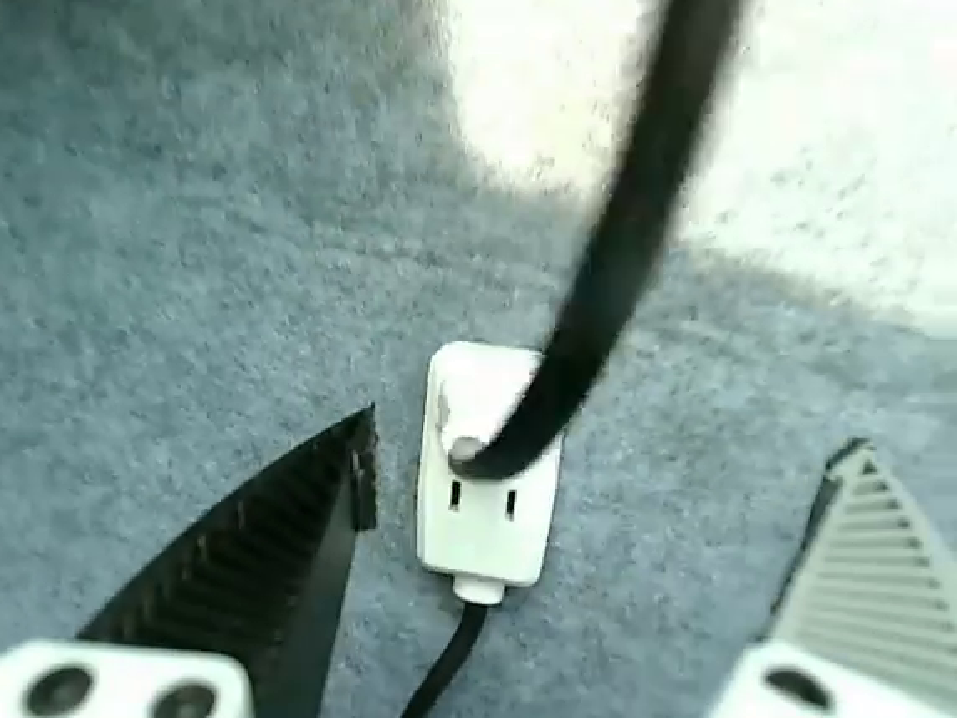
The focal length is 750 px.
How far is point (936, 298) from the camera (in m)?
0.150
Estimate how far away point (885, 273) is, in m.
0.152
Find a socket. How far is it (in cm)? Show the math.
Location: (487, 502)
Endpoints: (477, 604), (501, 346)
Size in the image = sqrt((501 - 477)**2 + (604 - 346)**2) = 259 px
True size ~ 5.9 cm
Distance from the camera = focal length * true size / size in the image = 750 * 5.9 / 259 = 17.1 cm
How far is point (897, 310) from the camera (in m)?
0.152
